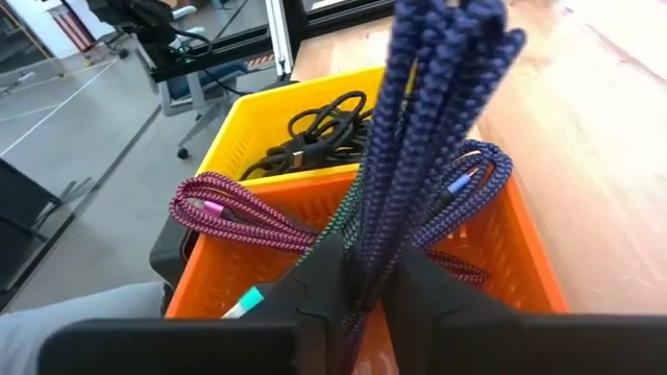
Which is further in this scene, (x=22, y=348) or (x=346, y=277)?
(x=22, y=348)

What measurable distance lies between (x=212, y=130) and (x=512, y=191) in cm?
236.8

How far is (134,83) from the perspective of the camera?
3.612 meters

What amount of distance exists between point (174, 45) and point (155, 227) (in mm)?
1356

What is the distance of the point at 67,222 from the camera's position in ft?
6.600

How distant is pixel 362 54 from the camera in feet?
1.457

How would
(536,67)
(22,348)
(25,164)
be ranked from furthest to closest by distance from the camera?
(25,164), (22,348), (536,67)

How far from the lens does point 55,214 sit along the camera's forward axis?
6.963ft

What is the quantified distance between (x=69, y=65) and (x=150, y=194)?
4748 mm

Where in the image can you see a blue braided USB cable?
(438, 115)

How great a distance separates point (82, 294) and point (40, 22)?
17.490 ft

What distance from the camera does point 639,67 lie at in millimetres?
275

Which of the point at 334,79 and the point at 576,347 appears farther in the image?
the point at 334,79

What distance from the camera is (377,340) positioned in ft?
0.580

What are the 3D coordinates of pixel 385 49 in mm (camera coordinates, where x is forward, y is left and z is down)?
(437, -71, -182)

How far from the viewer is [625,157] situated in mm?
219

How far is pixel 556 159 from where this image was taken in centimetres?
23.4

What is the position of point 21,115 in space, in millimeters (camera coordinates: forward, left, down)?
(4037, 3729, -906)
